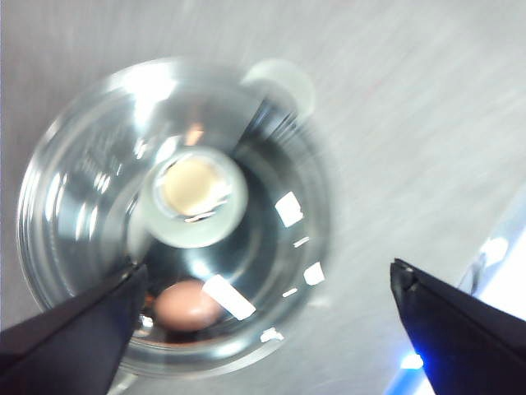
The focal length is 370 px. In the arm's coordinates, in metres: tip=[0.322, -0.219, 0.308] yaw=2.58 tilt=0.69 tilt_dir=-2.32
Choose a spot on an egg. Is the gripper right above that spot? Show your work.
Egg: at (187, 305)
Where the gripper would land: (231, 305)
Offset right in the image ≈ -0.041 m
Offset up in the image ≈ -0.004 m
Image right, in the arm's axes = (cos(yaw), sin(yaw)) = (cos(2.58), sin(2.58)) = (-0.846, 0.533)
Image up, in the arm's axes = (-sin(yaw), cos(yaw)) = (-0.533, -0.846)
Move = offset right × image right + offset up × image up = -0.041 × (-0.846, 0.533) + (-0.004) × (-0.533, -0.846) = (0.037, -0.018) m
Target = tip + move = (0.322, -0.219) + (0.037, -0.018) = (0.359, -0.237) m
Length of the move = √(0.037² + (-0.018)²) = 0.041 m
Lined up (within 0.02 m)? 0.041 ≥ 0.02, so no
